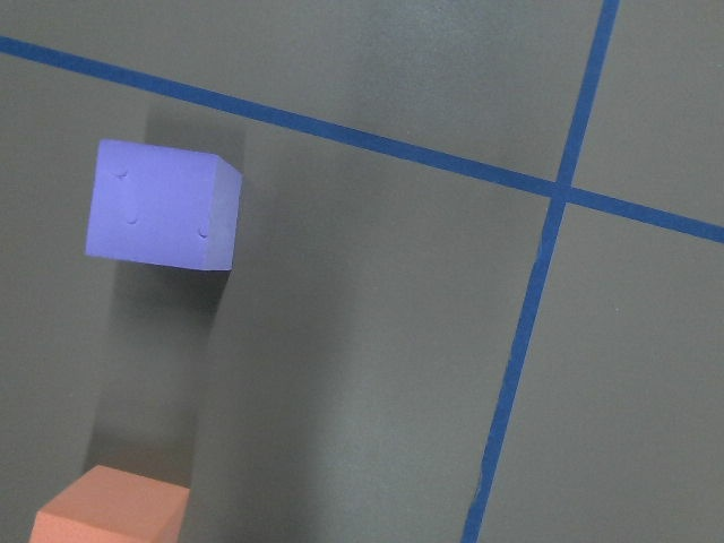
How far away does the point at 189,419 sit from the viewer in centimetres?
32.9

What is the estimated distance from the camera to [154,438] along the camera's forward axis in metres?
0.329

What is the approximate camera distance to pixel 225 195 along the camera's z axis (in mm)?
293

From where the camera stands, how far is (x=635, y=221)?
1.092 feet

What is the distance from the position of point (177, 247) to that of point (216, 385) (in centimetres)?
10.4

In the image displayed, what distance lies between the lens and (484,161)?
0.331 m

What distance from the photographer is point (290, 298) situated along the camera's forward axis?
0.329 metres

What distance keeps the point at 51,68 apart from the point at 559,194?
0.329 m

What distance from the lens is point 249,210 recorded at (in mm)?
328

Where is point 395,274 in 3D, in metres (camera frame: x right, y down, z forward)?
(0.021, 0.003, 0.330)

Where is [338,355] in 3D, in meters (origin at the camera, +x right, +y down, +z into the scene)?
(-0.015, 0.055, 0.330)

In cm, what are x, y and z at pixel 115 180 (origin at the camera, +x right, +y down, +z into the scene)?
(-12.6, -4.6, 26.8)

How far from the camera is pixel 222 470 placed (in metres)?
0.330

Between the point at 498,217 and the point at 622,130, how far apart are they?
0.097 metres

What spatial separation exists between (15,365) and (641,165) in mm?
416

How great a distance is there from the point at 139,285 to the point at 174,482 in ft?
0.414

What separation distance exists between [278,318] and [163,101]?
0.154 meters

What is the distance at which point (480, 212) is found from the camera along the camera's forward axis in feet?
1.086
